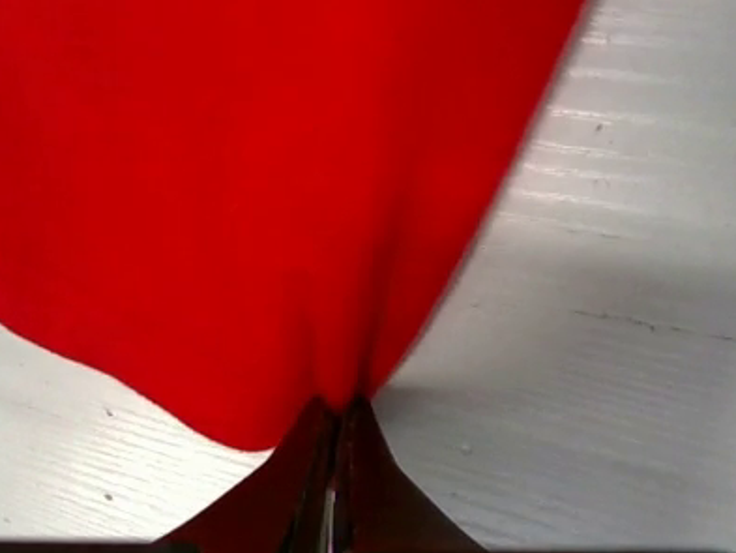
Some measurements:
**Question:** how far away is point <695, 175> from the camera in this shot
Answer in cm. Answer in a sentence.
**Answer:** From the look of it, point <695, 175> is 10.1 cm from the camera.

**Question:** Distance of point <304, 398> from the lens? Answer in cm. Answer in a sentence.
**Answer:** Measured from the camera, point <304, 398> is 14.5 cm away.

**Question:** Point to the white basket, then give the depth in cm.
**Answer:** I can't find the white basket in this picture.

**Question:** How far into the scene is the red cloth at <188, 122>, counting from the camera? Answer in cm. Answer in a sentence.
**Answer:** The camera is separated from the red cloth at <188, 122> by 12.8 cm.

